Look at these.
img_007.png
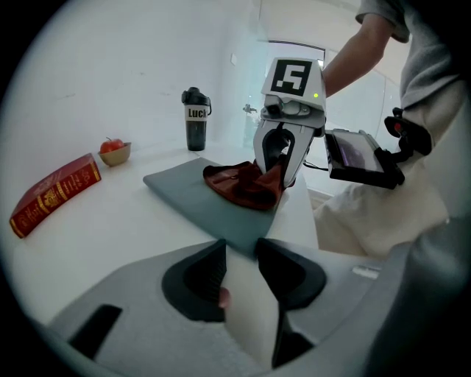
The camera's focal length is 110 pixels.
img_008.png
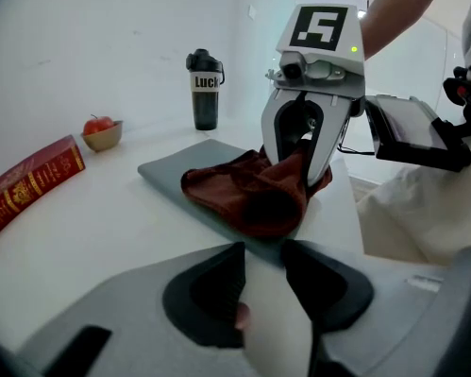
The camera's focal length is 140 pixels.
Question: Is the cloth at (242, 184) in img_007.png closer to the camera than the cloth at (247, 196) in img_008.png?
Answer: no

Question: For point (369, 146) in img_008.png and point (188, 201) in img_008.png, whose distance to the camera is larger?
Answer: point (369, 146) in img_008.png

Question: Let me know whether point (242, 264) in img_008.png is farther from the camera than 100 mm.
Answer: no

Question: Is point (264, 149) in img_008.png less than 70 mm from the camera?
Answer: no

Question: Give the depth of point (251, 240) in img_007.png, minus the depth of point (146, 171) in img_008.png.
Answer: -62 mm

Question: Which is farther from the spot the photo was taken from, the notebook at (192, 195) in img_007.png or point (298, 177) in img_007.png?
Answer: point (298, 177) in img_007.png

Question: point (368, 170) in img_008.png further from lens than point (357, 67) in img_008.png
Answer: yes

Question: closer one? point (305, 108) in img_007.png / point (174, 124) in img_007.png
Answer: point (305, 108) in img_007.png

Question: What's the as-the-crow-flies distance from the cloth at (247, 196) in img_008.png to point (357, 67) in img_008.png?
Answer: about 158 mm

